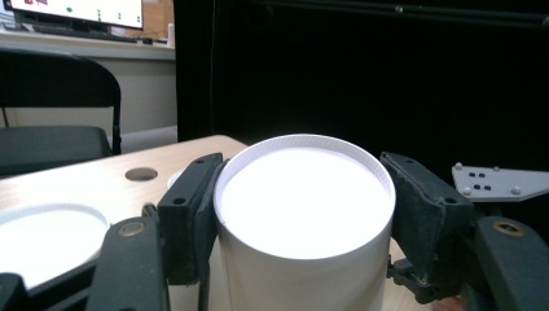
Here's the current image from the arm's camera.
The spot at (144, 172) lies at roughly 47.2 centimeters from the camera.
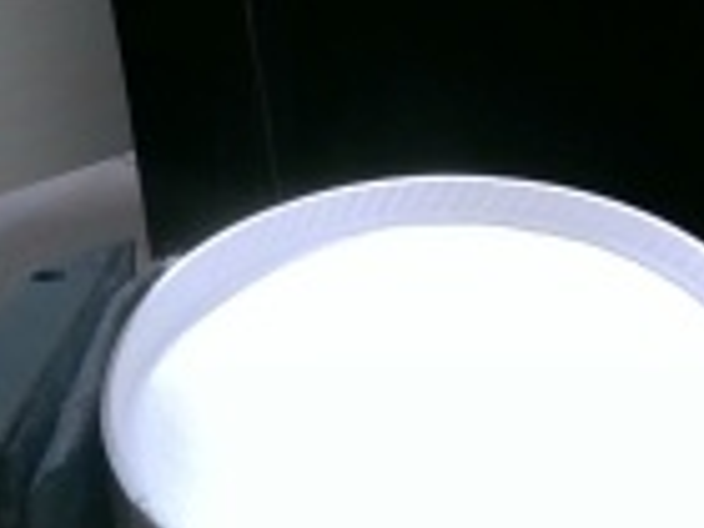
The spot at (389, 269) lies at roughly 11.2 centimeters from the camera.
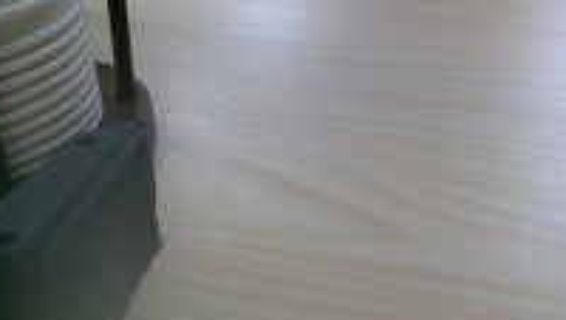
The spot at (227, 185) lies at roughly 21.6 centimeters from the camera.
